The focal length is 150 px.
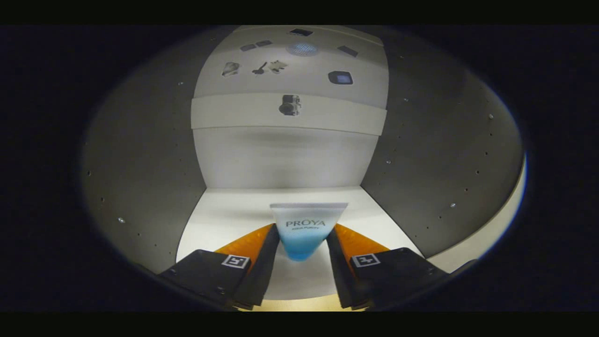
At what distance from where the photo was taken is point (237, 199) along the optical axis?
261mm

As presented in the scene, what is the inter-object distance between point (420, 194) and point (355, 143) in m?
0.16

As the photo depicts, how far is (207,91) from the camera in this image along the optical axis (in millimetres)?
183

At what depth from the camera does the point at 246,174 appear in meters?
0.28

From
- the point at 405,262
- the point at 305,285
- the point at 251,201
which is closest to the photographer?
the point at 405,262

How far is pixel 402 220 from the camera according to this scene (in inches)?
8.58

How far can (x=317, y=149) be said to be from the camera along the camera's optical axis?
10.86 inches

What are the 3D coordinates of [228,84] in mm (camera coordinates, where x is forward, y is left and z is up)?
(187, 122, 171)

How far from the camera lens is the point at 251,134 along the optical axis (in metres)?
0.24

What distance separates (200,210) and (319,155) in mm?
247

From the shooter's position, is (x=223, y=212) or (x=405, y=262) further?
(x=223, y=212)

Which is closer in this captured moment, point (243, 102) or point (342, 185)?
point (243, 102)

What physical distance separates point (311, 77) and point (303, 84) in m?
0.02

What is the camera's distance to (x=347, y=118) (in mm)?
248

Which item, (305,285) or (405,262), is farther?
(305,285)

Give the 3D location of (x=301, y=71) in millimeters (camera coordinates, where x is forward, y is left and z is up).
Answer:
(199, 2, 195)

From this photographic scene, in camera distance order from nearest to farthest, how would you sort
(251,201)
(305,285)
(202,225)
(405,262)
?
(405,262) < (305,285) < (202,225) < (251,201)

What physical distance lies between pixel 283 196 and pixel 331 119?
0.18m

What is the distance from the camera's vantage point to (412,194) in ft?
0.66

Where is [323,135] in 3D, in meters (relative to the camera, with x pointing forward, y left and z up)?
(0.262, -0.036, 0.079)

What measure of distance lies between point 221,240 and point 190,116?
230 mm

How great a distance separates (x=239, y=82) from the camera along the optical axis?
0.626 ft

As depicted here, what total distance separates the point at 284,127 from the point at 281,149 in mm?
45
